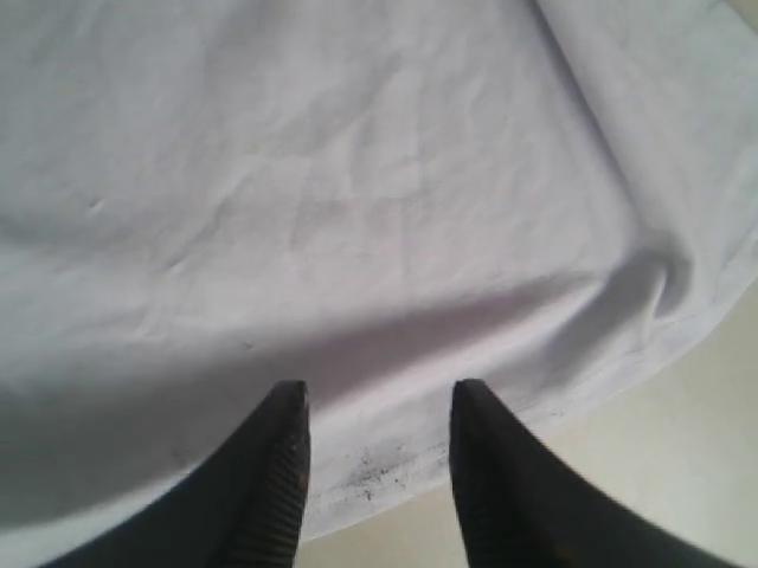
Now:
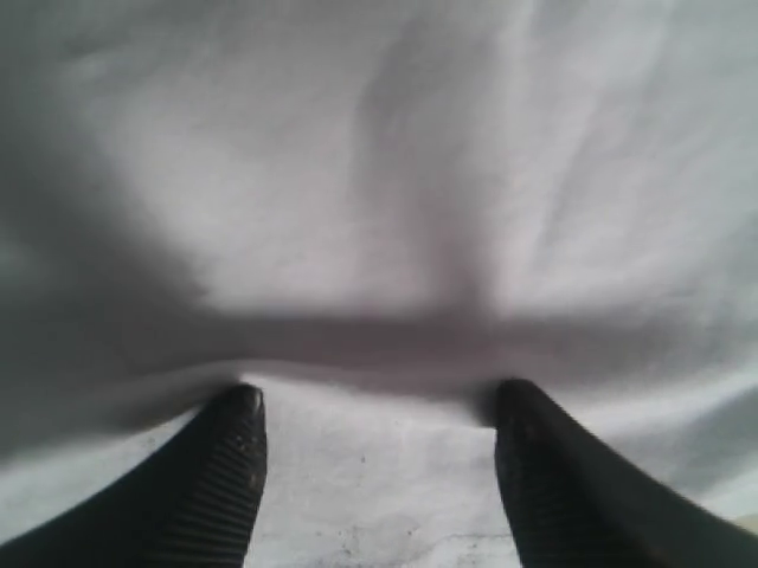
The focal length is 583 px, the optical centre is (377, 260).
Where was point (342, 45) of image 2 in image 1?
[252, 192]
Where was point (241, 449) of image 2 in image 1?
on the gripper
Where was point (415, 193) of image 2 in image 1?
[313, 243]
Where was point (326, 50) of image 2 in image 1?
[246, 196]
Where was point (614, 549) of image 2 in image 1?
on the gripper
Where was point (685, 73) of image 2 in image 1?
[424, 142]
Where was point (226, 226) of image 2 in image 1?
[231, 287]
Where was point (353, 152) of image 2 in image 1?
[275, 234]
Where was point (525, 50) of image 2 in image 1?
[337, 162]
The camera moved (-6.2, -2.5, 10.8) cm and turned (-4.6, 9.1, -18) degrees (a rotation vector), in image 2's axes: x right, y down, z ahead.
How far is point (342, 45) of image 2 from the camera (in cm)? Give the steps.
Match in image 1: (252, 192)
Lens distortion: small
Corrected for the turn = (252, 192) rotated by (4.6, -9.1, 18) degrees = (187, 88)
Shift in x = 187 - 342 = -155 px
Pixels from centre = 187 - 377 = -190 px
Depth = (focal length · move right - pixels from centre · move ahead) / shift = (583 · (-6.2) - (-190) · 10.8) / (-155) = (-3614.6 - (-2052)) / (-155) = -1562.6 / (-155) = 10.1 cm
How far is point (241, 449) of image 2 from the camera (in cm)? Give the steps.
Match in image 1: it moves with the camera, so can't triangulate
Estimated depth ≈ 10.0 cm
